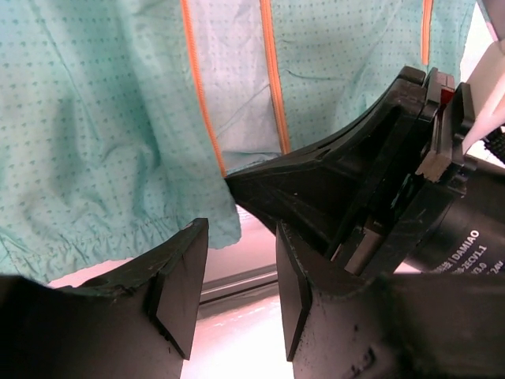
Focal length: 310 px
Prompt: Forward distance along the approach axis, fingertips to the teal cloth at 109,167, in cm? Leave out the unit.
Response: 3.9

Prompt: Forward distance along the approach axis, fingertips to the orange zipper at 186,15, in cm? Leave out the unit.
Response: 11.5

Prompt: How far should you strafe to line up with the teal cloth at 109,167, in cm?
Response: left: 7.5

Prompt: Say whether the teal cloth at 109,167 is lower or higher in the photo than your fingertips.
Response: higher

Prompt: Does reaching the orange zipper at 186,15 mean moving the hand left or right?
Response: left

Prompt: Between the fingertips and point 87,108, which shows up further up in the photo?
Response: point 87,108

